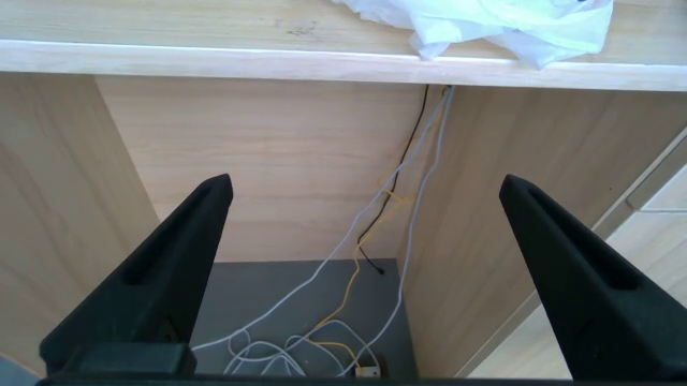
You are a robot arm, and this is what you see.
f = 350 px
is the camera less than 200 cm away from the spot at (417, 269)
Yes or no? yes
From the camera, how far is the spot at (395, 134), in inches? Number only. 31.9
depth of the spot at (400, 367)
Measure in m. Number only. 1.003
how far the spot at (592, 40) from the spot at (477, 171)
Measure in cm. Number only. 44.6
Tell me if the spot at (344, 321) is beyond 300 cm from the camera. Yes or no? no
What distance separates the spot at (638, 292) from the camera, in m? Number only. 0.083
